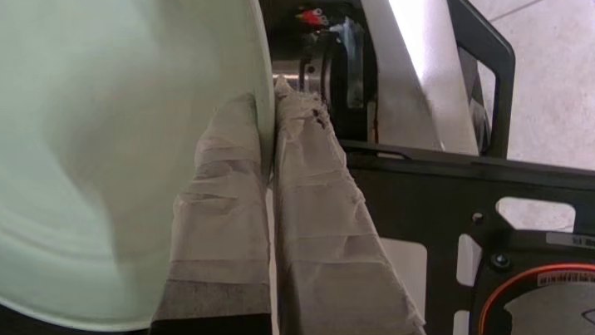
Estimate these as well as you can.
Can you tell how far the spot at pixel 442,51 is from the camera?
roughly 59.6 cm
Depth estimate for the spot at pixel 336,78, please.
roughly 70.9 cm
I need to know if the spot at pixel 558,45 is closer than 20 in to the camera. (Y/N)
N
